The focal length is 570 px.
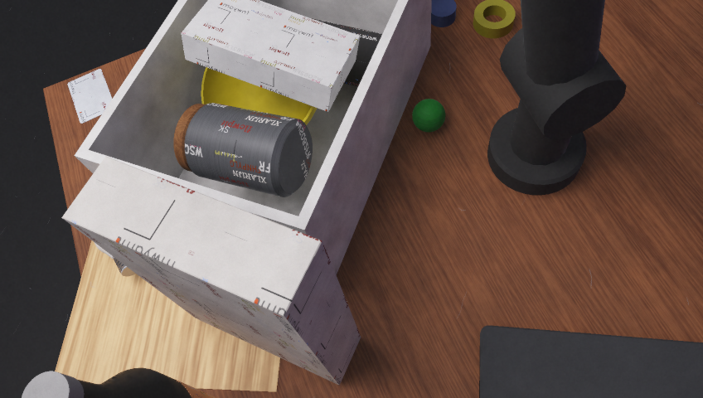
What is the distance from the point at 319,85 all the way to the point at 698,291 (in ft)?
1.533

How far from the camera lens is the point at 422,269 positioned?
66.8 centimetres

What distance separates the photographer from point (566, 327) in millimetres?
621

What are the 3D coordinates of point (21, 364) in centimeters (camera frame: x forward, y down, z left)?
(141.5, 41.0, 81.8)

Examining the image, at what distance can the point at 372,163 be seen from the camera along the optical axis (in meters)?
0.688

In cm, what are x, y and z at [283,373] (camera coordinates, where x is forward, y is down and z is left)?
(63.1, 19.3, 7.6)

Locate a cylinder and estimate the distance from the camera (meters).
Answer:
[443, 12], 0.815 meters

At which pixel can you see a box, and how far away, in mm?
(272, 49), 607 mm

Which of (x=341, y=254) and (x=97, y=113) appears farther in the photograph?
(x=97, y=113)

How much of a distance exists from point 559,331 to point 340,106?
0.397 m

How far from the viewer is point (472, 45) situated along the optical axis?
0.809m

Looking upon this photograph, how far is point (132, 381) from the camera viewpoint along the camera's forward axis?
42.7cm

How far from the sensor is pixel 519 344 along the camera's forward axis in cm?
60.6

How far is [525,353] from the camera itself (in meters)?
0.601

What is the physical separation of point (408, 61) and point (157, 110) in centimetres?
31.0

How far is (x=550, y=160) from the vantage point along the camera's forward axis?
0.665m

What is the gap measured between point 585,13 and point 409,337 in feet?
1.223

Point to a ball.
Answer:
(429, 115)

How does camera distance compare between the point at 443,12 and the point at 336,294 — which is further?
the point at 443,12

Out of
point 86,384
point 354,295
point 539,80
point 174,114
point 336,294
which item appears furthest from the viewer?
point 174,114
